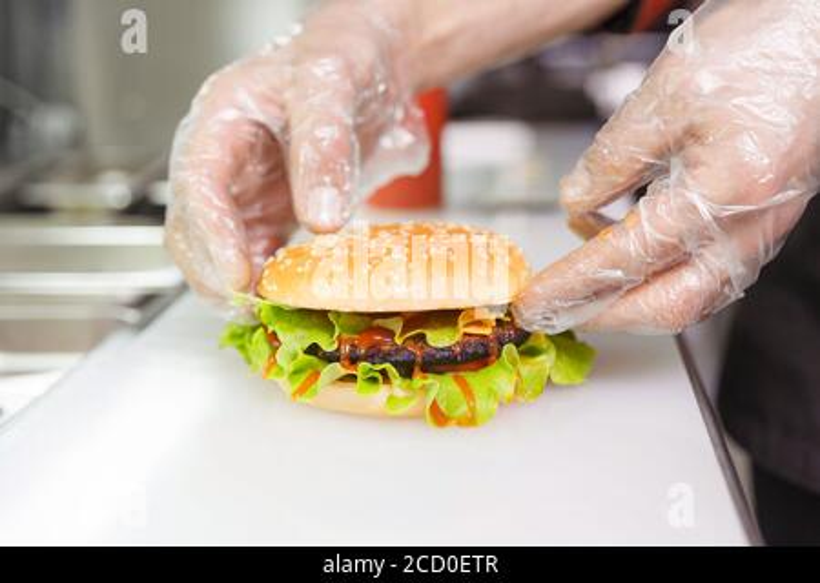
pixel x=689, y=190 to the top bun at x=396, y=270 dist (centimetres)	12.4
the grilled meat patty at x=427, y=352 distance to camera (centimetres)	70.0
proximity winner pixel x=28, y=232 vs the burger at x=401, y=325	burger at x=401, y=325
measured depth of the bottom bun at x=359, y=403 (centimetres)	70.5
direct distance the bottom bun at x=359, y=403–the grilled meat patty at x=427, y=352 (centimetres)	3.6
